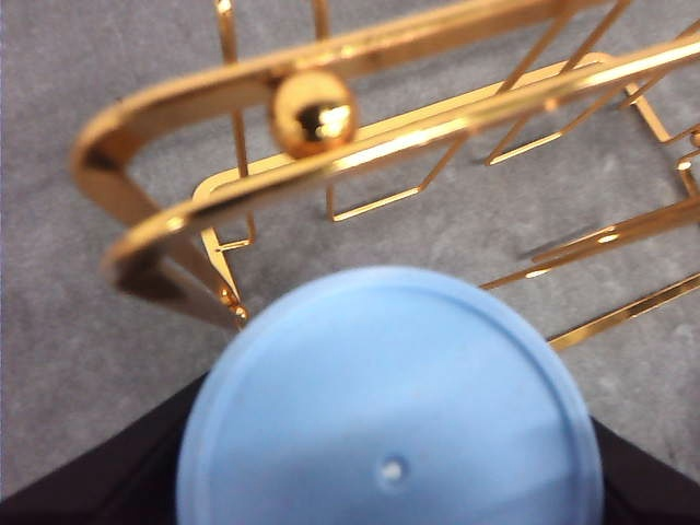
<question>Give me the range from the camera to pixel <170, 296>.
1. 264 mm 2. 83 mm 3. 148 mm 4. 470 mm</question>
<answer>2</answer>
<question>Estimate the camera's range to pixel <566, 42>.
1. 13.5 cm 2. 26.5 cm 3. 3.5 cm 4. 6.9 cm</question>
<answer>2</answer>
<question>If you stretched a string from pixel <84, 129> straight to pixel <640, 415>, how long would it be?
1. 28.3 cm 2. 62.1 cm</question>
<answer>1</answer>
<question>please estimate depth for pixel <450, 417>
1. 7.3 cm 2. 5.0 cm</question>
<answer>1</answer>
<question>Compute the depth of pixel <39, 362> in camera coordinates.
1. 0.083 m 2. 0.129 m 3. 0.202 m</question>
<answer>3</answer>
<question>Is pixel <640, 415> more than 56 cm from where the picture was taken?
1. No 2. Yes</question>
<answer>1</answer>
